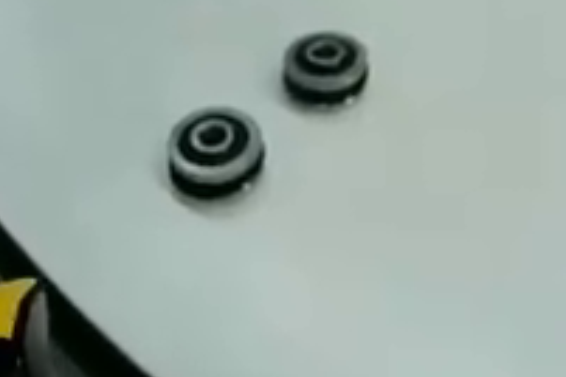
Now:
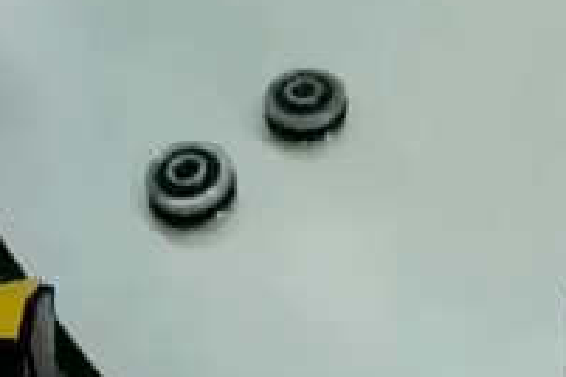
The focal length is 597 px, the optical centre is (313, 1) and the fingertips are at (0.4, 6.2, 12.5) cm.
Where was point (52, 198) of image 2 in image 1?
[58, 181]
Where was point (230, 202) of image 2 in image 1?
[258, 171]
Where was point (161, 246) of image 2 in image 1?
[186, 218]
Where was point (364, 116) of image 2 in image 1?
[383, 81]
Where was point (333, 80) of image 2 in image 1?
[354, 42]
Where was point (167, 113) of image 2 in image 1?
[170, 87]
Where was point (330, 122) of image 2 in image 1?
[352, 85]
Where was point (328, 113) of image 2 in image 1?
[349, 76]
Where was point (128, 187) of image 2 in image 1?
[147, 156]
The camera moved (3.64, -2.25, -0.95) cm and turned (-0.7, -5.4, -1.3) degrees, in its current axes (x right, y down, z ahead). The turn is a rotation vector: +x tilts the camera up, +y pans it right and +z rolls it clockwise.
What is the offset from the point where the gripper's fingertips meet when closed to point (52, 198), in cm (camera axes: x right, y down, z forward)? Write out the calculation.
Match in image 1: (58, 181)
Lens distortion: too large to triangulate
Depth ≈ 27.8 cm
Right of the camera ≈ -13.7 cm
Down from the camera ≈ 10.3 cm
From the fingertips = (right, down, depth) − fingertips = (-13.7, 10.3, 27.8) − (0.4, 6.2, 12.5) = (-14.1, 4.1, 15.3) cm
Between the fingers? no
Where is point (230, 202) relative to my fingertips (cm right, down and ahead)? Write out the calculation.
Match in image 1: (258, 171)
Lens distortion: small
Corrected for the turn = (258, 171) rotated by (0.7, 5.4, 1.3) degrees = (311, 162)
Shift in x = 311 − 230 = 81 px
Pixels from centre = 311 − 313 = -2 px
Depth = (focal length × move right − pixels from centre × move ahead) ÷ shift = (597 × 3.64 − (-2) × (-0.95)) ÷ 81 = (2173.08 − 1.9) ÷ 81 = 2171.18 ÷ 81 = 26.8 cm
Right of the camera ≈ -3.9 cm
Down from the camera ≈ 9.4 cm
From the fingertips = (right, down, depth) − fingertips = (-3.9, 9.4, 26.8) − (0.4, 6.2, 12.5) = (-4.3, 3.2, 14.3) cm
Between the fingers? no
